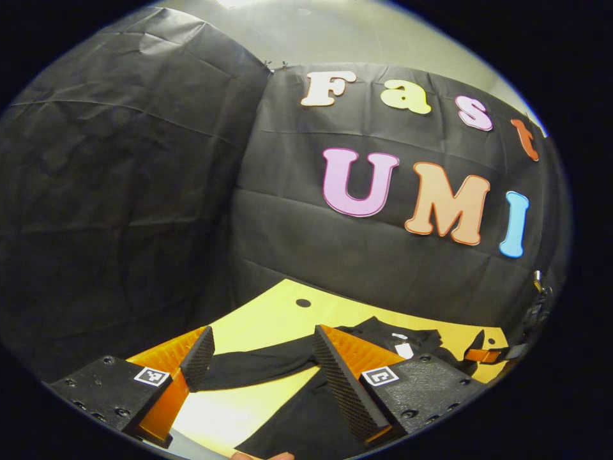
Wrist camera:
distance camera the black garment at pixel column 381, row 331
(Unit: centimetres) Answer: I'd estimate 45.4 cm.
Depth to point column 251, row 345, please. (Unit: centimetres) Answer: Around 36.0 cm.
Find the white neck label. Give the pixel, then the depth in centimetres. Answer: column 404, row 349, 37.8 cm
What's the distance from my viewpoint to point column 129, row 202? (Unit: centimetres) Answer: Maybe 38.0 cm.
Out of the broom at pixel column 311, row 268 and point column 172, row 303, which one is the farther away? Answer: I don't see any broom in this image.
